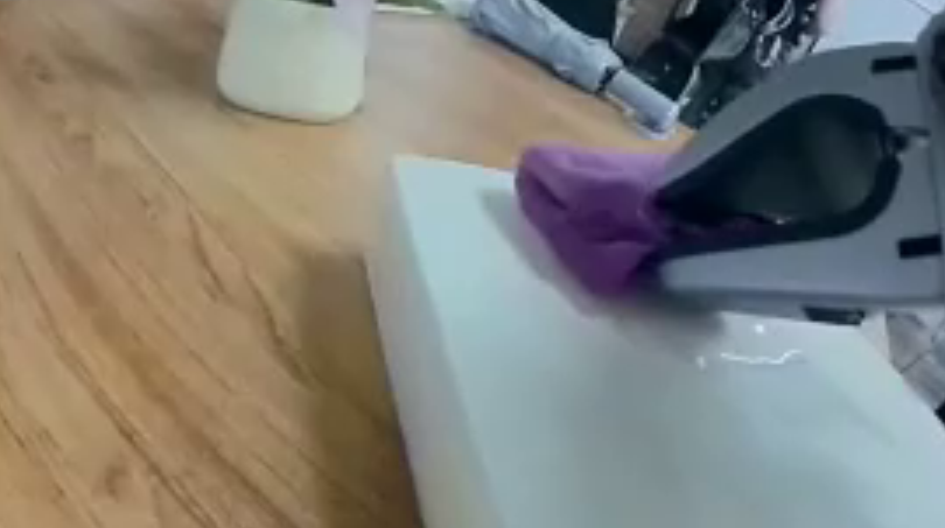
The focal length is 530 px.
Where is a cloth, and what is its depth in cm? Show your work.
Position in the image: (589, 201)
Edges: (526, 220), (666, 220)
Apparent size = 666 - 526 = 140 px
Actual size ≈ 5.4 cm
Distance = focal length * actual size / apparent size = 530 * 5.4 / 140 = 20.4 cm
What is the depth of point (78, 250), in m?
0.185
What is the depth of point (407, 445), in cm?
17.6
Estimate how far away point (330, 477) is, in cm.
16.4
